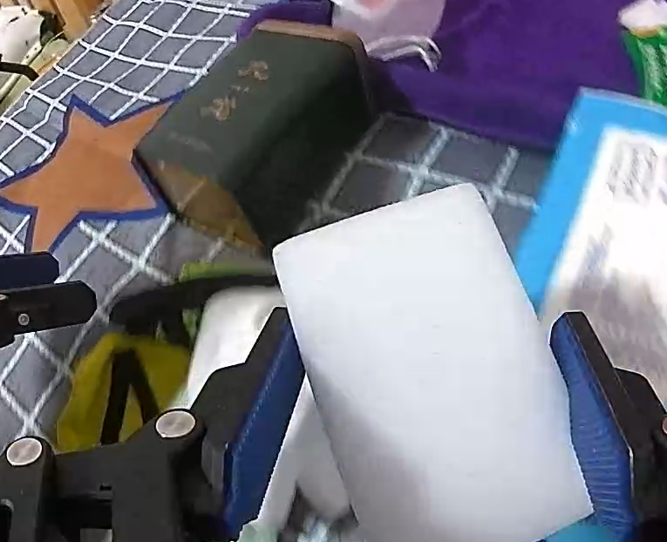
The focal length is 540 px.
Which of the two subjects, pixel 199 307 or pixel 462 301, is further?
pixel 199 307

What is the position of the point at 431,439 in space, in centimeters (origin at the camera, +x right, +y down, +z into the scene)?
(1.9, 3.5, 10.5)

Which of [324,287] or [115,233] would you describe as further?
[115,233]

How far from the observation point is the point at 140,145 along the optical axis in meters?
0.268

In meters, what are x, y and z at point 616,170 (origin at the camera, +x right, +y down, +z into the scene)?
(0.113, -0.038, 0.191)

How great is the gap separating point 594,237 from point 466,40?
21.8cm

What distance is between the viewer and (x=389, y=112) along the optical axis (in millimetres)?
319

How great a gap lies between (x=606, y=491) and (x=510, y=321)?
0.043 meters

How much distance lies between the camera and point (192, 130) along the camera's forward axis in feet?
0.857

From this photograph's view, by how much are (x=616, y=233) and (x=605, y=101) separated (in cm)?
7.4

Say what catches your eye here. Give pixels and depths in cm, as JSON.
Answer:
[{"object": "white sponge block", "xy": [432, 406], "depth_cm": 10.6}]

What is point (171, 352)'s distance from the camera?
0.783 ft

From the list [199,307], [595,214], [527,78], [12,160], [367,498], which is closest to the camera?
[367,498]

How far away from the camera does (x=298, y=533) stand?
20.6cm

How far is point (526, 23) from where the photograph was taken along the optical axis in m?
0.339

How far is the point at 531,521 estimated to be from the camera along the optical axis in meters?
0.099

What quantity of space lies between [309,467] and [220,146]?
0.491 ft

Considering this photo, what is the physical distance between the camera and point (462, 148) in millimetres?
293
